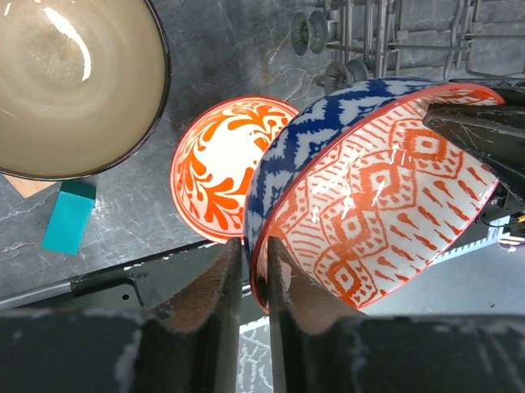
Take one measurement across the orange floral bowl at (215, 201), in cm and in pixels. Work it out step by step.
Real size ≈ 10.2 cm
Edges: (192, 229), (252, 96)
Apparent size = sqrt((252 - 192)^2 + (229 - 96)^2) = 146 px
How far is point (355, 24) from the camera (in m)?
0.297
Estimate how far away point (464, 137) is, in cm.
13.5
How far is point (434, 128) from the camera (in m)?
0.143
